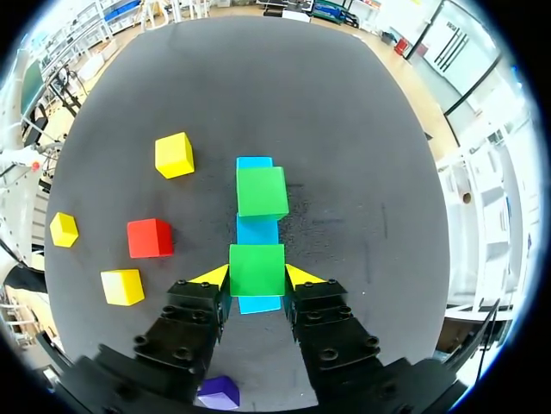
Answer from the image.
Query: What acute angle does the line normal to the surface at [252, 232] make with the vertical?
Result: 1°
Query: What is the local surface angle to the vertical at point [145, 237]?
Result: 87°
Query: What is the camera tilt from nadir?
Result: 15°
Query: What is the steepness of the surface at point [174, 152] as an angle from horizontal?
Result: 4°
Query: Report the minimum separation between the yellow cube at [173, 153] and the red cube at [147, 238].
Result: 0.042 metres
